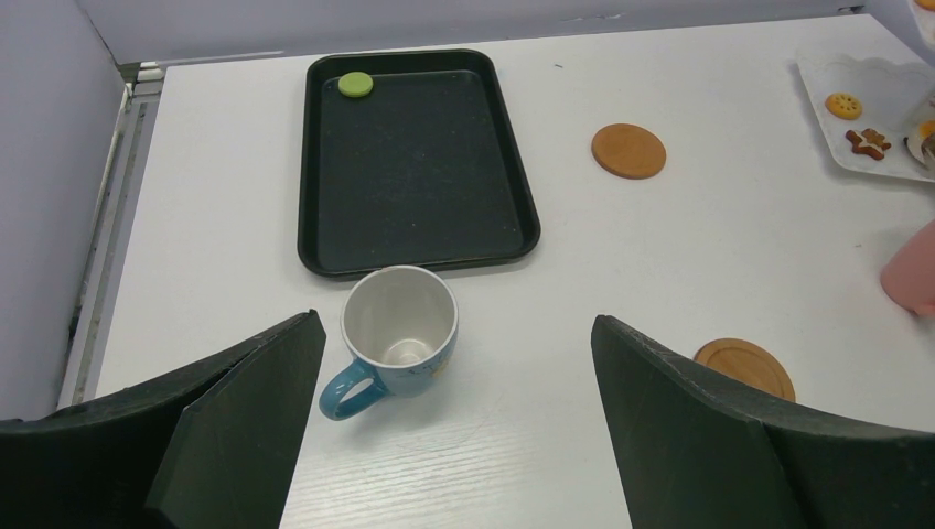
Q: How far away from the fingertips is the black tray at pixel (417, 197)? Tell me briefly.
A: Roughly 15.5 inches.
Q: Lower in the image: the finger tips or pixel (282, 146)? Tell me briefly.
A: In the image, the finger tips appear lower than pixel (282, 146).
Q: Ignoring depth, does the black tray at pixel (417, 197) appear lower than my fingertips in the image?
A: No.
